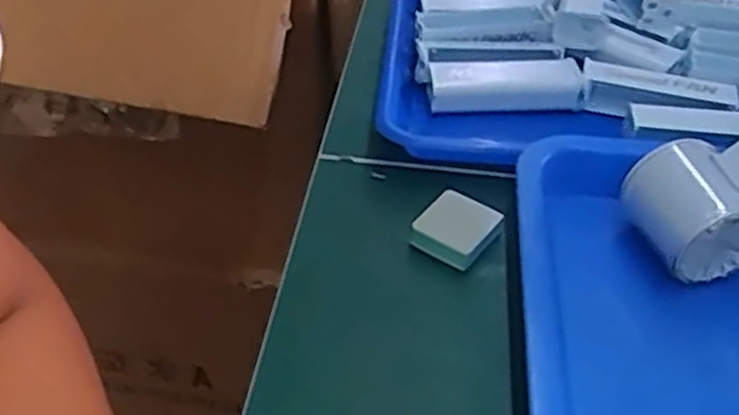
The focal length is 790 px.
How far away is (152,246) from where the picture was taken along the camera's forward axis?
861 millimetres

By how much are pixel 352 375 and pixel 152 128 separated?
0.930 ft

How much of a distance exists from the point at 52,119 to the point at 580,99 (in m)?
0.379

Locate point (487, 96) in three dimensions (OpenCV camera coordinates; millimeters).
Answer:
(79, -74, 523)

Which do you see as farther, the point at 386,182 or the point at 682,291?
the point at 386,182

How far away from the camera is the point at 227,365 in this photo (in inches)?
36.64

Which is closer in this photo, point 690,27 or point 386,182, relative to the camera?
point 386,182

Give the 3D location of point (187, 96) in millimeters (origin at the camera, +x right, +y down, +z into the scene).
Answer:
(-131, -80, 572)

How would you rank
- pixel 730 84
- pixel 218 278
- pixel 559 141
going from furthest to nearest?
1. pixel 218 278
2. pixel 730 84
3. pixel 559 141

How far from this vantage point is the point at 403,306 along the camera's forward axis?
0.418 metres

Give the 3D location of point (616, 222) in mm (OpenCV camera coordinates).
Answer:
(143, 8, 451)

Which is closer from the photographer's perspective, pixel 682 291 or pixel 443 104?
pixel 682 291

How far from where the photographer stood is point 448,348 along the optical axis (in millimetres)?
392

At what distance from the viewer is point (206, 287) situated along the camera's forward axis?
86.5 centimetres

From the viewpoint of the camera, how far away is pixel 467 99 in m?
0.523

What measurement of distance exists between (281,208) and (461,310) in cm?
38.0

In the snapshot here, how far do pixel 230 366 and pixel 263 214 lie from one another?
0.793 ft

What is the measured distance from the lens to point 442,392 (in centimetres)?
37.3

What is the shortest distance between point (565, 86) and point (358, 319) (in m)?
0.225

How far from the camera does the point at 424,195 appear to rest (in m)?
0.479

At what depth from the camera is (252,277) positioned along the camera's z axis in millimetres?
832

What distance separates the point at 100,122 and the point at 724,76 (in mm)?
446

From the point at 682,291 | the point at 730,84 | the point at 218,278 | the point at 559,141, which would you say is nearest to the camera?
the point at 682,291
